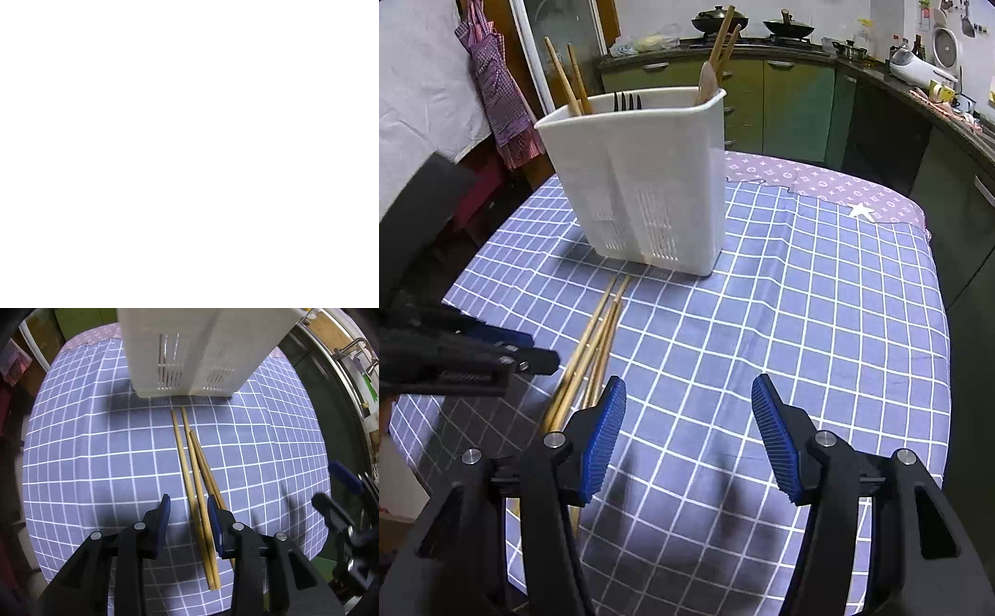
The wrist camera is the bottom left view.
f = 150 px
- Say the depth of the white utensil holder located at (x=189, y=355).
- Approximately 4.1 in.
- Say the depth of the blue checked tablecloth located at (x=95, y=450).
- Approximately 5.7 in.
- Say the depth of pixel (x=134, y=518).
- Approximately 5.6 in.
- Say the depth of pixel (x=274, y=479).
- Approximately 7.1 in.
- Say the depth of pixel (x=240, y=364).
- Approximately 4.6 in.
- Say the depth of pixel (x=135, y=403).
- Approximately 6.4 in.
